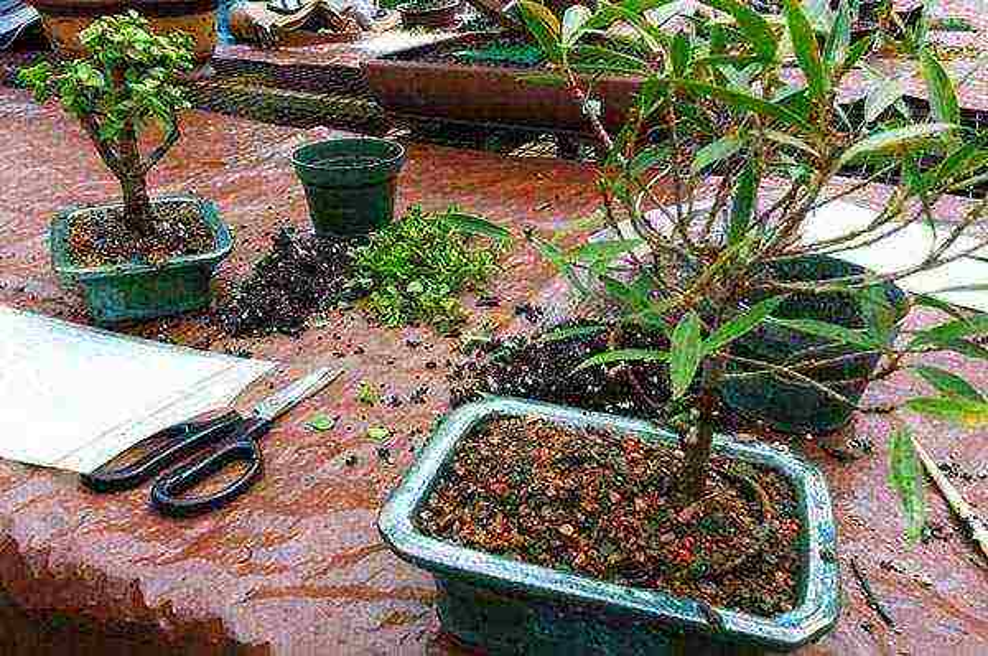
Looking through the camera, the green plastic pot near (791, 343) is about 783mm away.
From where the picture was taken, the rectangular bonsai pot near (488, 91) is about 1265mm away.
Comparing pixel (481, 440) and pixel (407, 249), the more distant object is pixel (407, 249).
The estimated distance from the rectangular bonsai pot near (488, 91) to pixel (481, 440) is 657mm.
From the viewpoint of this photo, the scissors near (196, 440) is 765mm away.
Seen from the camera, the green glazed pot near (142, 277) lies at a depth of 915mm.
